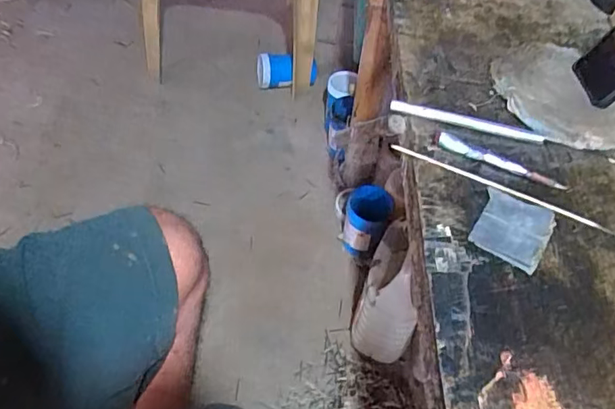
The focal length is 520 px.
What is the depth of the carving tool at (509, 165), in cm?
52.4
